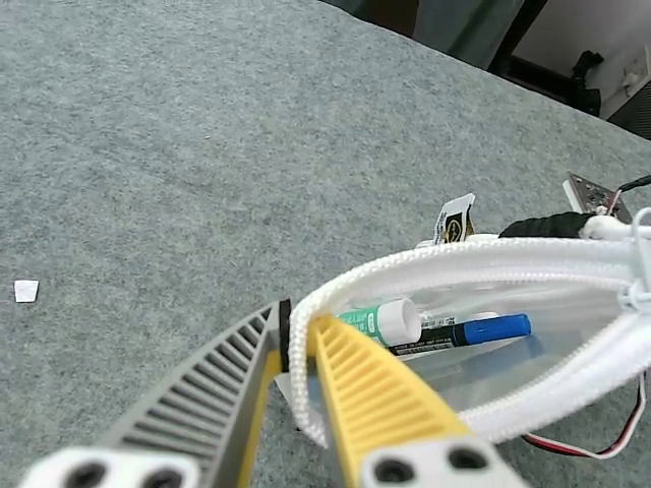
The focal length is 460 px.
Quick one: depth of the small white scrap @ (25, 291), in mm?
297 mm.
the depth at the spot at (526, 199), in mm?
429 mm.
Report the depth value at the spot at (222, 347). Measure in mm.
113 mm.
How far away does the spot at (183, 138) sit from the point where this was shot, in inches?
15.1 in.
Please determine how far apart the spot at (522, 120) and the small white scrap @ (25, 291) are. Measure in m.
0.473 m.
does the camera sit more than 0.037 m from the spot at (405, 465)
Yes.
